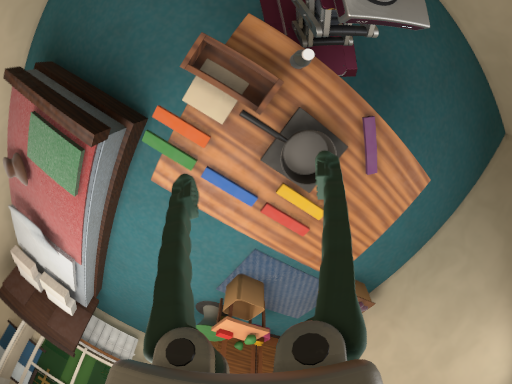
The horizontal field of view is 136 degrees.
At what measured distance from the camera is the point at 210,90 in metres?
0.62

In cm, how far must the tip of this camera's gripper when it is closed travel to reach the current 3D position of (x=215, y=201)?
66.7

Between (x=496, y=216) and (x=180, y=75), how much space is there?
3237mm

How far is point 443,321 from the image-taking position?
128.6 centimetres

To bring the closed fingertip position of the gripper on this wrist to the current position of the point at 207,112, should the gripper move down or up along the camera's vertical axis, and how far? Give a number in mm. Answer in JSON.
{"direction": "up", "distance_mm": 242}

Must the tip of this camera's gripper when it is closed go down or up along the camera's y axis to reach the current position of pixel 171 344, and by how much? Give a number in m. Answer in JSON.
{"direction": "down", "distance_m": 0.057}

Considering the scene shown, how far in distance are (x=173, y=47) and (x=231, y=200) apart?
3.936 feet

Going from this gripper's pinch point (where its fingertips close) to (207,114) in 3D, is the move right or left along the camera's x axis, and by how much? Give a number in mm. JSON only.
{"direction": "left", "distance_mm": 156}

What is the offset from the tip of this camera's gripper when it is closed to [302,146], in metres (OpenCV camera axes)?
(0.153, -0.135, 0.510)

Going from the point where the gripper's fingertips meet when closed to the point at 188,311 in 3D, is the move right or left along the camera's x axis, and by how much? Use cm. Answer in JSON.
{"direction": "left", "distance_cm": 2.4}

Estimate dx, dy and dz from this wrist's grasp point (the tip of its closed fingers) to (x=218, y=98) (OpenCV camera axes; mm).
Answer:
(-118, -281, 457)

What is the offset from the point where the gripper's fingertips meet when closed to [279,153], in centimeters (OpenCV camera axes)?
(7.8, -11.3, 52.8)

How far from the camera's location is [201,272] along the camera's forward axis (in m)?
2.16

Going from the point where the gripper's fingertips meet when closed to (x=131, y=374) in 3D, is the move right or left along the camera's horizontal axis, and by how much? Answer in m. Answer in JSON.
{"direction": "left", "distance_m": 0.025}

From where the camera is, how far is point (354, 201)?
0.81 m

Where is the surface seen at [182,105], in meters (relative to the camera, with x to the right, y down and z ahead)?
(-0.523, -0.615, 1.387)

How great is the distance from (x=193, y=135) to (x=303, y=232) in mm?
568

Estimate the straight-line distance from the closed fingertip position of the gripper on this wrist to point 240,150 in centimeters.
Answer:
57.0

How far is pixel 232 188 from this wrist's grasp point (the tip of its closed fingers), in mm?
606

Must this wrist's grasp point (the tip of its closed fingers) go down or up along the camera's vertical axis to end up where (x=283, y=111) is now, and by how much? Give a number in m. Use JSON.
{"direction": "up", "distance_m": 0.247}
